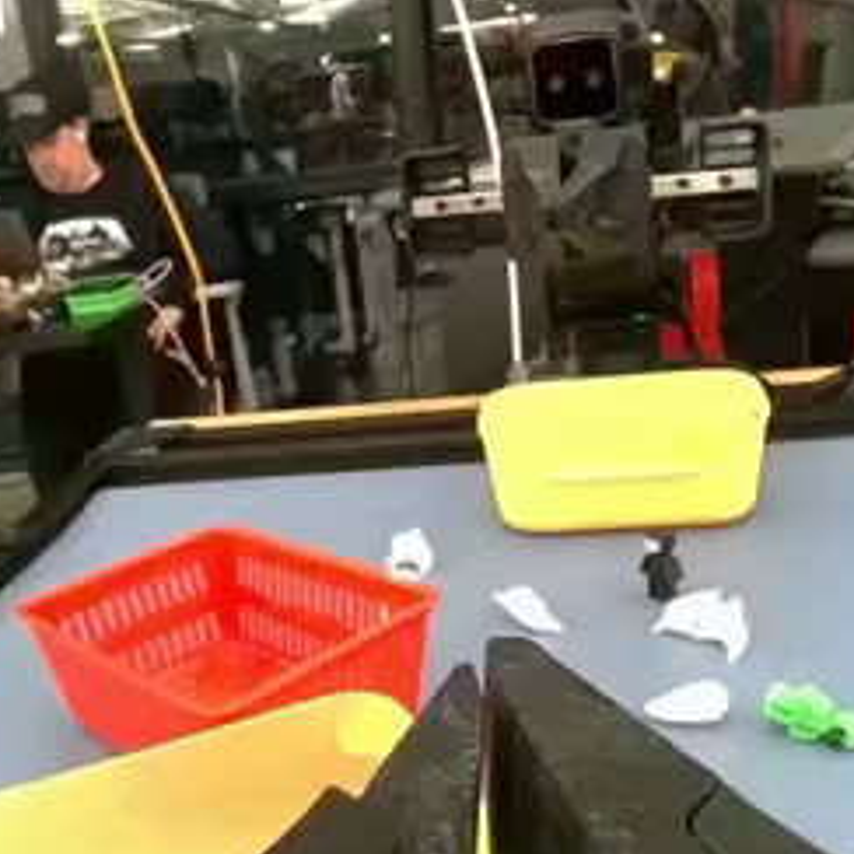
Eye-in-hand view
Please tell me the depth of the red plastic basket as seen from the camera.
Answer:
Depth: 54.2 centimeters.
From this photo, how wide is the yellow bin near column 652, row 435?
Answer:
I'd say 14.6 centimeters.
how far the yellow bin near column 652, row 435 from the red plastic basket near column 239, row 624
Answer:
Estimated: 28.0 centimeters.
